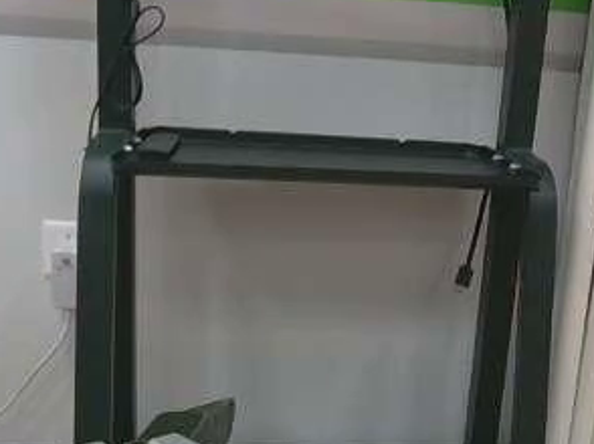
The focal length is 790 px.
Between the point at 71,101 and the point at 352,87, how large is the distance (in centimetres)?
38.7

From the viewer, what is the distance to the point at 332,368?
1.233 meters

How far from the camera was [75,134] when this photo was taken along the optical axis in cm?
113.9

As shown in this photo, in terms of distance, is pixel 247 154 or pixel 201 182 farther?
pixel 201 182

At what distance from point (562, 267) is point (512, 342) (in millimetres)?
131

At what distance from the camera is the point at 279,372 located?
123.4cm

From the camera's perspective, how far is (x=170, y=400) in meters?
1.244

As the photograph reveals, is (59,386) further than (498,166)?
Yes

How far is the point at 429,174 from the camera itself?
2.806 ft

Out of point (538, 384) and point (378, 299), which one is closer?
point (538, 384)

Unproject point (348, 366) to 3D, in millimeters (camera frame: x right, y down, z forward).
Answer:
(82, 226, 1233)

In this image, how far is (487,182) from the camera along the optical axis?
866mm

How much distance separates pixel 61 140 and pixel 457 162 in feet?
1.836

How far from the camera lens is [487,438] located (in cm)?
114.1

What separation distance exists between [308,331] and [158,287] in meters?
0.232

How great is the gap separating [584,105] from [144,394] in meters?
0.777

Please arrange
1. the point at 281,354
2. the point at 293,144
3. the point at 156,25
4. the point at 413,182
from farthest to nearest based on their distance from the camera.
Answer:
the point at 281,354 > the point at 156,25 > the point at 293,144 > the point at 413,182

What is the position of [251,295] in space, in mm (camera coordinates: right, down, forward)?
(-65, 111, 1203)

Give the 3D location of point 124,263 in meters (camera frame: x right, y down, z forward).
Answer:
(-0.220, 0.054, 1.052)

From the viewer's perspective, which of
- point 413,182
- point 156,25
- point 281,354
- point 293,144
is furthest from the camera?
point 281,354

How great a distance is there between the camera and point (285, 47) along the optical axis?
3.648ft

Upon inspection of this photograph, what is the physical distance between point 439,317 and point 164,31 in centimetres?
58.2

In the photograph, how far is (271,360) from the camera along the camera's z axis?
4.033 ft
